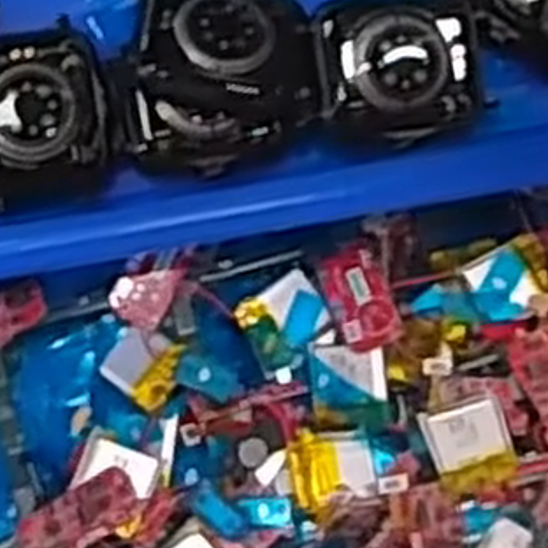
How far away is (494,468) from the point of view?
0.32 metres

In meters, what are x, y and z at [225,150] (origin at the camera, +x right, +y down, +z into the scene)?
(-0.012, -0.031, 0.335)

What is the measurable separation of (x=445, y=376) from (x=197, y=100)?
0.09m

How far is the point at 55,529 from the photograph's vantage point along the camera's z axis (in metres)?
0.32

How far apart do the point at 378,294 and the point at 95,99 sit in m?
0.09

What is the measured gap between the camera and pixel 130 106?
0.33 meters

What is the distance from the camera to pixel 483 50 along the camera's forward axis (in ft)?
1.13

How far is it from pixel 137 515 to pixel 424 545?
0.07m

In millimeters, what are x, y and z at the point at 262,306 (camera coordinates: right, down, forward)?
(-3, 8, 338)

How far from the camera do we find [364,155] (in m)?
0.34

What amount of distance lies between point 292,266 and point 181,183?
0.04 meters

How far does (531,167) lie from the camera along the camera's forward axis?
350mm

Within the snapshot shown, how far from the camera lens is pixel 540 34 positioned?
0.34 meters

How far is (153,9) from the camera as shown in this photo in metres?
0.33

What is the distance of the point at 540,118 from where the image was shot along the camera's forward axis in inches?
13.72

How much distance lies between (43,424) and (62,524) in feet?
0.09

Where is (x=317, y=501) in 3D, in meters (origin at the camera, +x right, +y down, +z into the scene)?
(0.010, 0.054, 0.320)

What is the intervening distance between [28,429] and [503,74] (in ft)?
0.49
